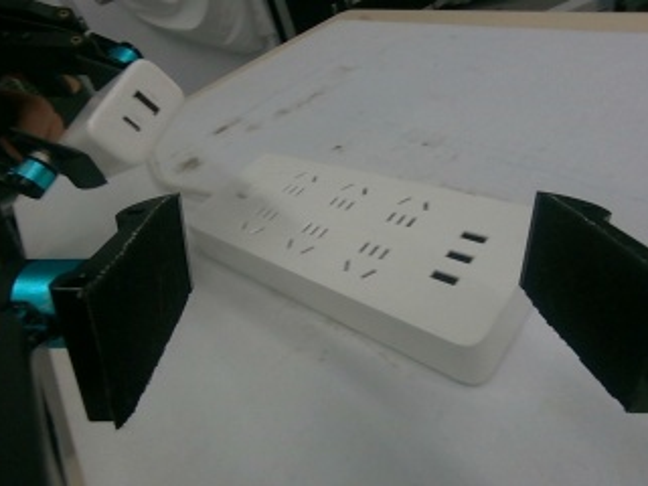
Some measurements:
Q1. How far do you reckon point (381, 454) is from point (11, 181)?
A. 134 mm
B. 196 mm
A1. B.

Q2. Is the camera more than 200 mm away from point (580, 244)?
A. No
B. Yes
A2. A.

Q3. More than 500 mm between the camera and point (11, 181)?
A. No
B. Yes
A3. A.

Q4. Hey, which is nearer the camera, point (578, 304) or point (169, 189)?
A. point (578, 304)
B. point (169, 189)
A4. A.

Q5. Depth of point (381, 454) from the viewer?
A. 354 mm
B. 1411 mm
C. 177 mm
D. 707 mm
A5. C.

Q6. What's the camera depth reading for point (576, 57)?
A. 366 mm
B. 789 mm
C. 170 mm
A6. A.

